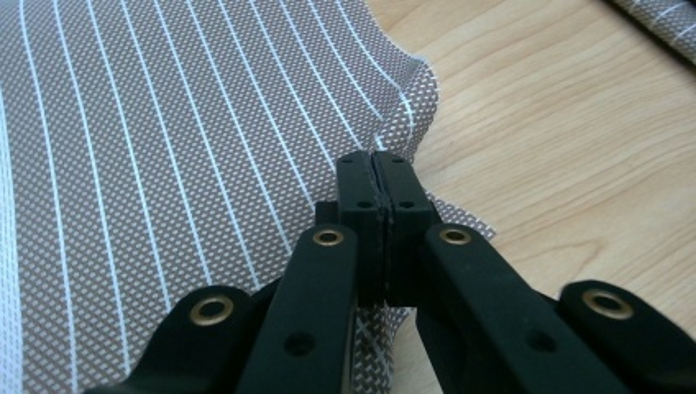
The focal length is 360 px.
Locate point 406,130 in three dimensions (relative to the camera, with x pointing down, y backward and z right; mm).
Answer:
(-22, -118, 19)

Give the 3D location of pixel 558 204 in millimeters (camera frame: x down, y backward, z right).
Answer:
(3, -129, 77)

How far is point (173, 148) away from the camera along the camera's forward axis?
121 mm

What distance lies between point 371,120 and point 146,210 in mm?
80

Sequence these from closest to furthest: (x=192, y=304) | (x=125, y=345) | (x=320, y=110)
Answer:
(x=192, y=304)
(x=125, y=345)
(x=320, y=110)

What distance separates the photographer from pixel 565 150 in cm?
14.1

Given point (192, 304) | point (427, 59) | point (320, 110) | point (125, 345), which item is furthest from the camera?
point (427, 59)

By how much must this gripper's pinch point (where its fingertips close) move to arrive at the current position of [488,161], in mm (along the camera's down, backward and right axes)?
(-9, -28, 49)

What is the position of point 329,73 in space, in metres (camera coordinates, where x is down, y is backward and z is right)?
(-0.051, -0.147, -0.008)

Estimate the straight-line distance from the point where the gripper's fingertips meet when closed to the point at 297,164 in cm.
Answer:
2.5

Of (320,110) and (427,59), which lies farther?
(427,59)

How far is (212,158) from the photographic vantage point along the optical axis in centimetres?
11.9

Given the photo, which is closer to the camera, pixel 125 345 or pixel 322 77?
pixel 125 345

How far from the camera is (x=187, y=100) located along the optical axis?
134 millimetres

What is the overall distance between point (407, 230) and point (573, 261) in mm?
74

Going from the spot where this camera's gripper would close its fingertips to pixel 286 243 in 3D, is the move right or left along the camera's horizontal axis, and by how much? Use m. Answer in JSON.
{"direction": "left", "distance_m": 0.023}

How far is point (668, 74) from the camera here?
16.6 cm

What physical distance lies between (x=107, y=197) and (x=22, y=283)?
0.03 meters

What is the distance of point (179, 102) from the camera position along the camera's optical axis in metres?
0.13

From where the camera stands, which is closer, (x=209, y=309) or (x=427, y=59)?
(x=209, y=309)

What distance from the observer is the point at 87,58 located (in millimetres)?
144

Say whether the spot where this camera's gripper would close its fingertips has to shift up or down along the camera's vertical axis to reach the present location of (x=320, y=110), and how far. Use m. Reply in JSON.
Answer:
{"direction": "up", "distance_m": 0.028}

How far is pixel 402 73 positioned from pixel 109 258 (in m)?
0.12

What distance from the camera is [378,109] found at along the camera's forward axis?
0.441 feet

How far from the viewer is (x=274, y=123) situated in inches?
5.09

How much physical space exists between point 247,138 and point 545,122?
12.0cm

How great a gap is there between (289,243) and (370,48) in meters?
0.10
